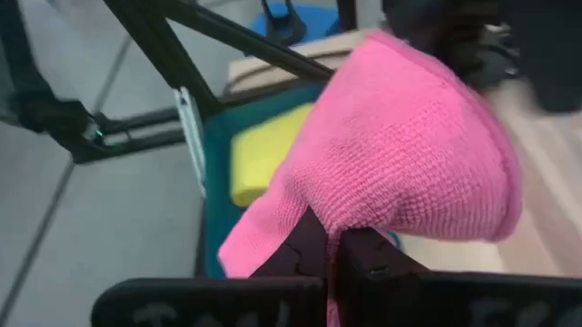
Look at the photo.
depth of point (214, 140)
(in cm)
41.1 cm
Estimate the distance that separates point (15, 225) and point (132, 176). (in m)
0.748 m
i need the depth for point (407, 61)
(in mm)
106 mm
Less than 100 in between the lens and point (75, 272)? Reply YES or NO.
YES
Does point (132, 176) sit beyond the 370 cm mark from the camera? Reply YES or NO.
NO
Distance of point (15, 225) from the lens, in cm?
170.1 cm
